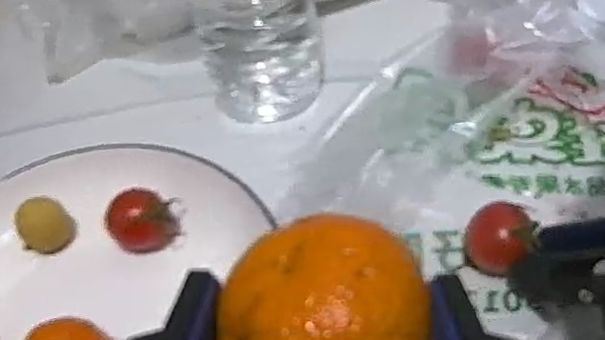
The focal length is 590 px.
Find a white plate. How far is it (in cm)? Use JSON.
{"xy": [95, 160], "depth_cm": 25.6}
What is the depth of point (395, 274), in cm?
10.8
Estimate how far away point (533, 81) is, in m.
0.271
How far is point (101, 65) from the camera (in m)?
0.383
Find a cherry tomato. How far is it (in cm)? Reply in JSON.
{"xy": [140, 220], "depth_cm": 22.8}
